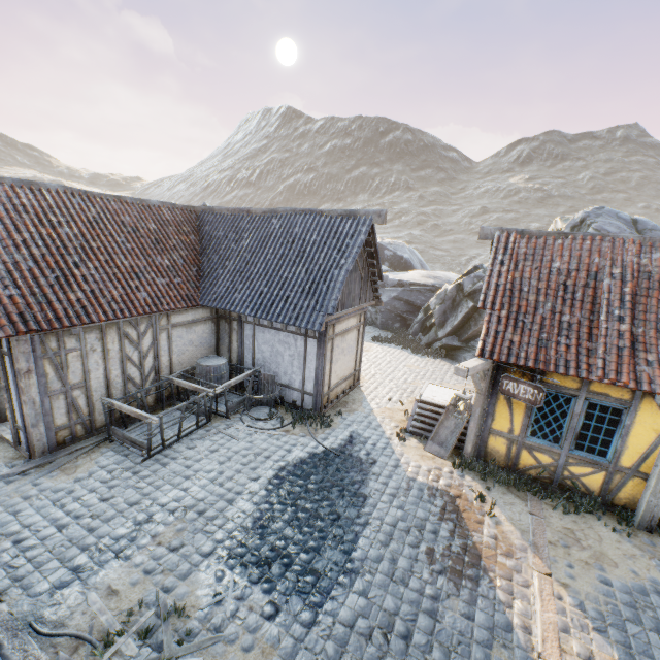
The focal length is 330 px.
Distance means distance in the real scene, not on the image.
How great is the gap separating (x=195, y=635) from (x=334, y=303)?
6.60 m

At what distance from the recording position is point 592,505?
282 inches

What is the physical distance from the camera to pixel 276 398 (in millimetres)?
10242

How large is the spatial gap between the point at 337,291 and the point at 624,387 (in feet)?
20.7

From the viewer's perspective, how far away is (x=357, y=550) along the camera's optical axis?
19.0 feet

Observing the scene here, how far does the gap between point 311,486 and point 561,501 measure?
5560 mm

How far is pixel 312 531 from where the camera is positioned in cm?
609

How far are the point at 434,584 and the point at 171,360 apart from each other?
27.7ft

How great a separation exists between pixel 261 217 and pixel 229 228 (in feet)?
4.13

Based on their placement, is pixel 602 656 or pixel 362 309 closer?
pixel 602 656

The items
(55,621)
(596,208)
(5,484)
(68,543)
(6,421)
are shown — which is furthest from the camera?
(596,208)

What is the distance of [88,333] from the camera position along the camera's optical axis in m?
7.70

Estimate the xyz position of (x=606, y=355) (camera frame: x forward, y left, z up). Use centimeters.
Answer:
(660, -554, -51)

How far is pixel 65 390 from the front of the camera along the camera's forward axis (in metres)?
7.48

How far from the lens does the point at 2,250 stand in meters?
7.11

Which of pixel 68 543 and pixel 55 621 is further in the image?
pixel 68 543

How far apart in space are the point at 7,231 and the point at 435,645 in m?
11.3

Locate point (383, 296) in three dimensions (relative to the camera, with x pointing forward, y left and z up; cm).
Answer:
(2134, -344, 217)

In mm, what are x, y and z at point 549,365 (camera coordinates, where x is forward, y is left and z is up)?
(6906, -4586, -745)

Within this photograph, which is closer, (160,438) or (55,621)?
(55,621)

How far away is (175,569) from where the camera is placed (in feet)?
17.1

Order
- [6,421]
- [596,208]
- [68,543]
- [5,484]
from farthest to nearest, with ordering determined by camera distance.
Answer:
[596,208] > [6,421] > [5,484] > [68,543]

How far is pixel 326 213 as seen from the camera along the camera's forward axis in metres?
10.3
